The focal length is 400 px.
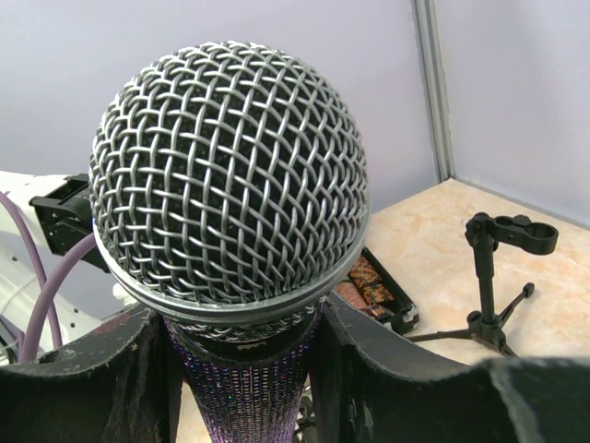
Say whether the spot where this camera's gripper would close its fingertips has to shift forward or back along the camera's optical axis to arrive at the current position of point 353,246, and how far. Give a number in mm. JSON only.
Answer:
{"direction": "back", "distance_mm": 66}

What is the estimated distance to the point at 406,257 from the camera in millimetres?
729

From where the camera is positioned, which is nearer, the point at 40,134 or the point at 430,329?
the point at 430,329

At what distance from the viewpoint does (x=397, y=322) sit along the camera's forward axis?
55.8 cm

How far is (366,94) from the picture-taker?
0.85 meters

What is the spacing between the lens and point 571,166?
0.68 m

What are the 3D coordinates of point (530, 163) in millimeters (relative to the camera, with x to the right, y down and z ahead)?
(423, -104, 755)

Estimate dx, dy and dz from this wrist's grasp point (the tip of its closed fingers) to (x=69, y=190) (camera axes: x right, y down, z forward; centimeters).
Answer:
(-19.7, -5.1, 21.2)

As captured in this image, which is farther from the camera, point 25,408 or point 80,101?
point 80,101

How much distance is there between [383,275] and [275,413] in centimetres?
54.9

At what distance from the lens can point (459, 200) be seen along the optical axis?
0.84 m

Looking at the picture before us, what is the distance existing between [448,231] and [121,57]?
664 millimetres

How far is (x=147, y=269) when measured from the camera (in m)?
0.07

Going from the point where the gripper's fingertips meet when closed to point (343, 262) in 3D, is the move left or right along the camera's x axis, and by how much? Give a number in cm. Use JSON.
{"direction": "right", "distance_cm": 2.7}

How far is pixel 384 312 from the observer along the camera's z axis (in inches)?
22.58

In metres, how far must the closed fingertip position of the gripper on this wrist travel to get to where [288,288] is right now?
0.08

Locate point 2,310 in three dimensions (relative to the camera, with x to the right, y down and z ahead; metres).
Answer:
(-0.354, 0.108, 0.448)

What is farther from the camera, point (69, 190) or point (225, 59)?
point (69, 190)

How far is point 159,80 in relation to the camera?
6.9cm

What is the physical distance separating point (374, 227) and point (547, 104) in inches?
14.02

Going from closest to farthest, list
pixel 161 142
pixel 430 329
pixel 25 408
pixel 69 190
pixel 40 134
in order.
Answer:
pixel 25 408 < pixel 161 142 < pixel 69 190 < pixel 430 329 < pixel 40 134

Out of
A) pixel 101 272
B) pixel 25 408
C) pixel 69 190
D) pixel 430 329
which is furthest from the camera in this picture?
pixel 101 272

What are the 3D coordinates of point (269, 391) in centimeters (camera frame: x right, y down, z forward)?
(-0.7, 4.6, 10.7)

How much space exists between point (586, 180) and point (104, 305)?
90.6cm

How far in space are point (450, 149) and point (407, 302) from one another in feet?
1.62

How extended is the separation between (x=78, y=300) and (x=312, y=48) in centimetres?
69.2

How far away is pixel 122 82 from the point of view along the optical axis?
2.219 feet
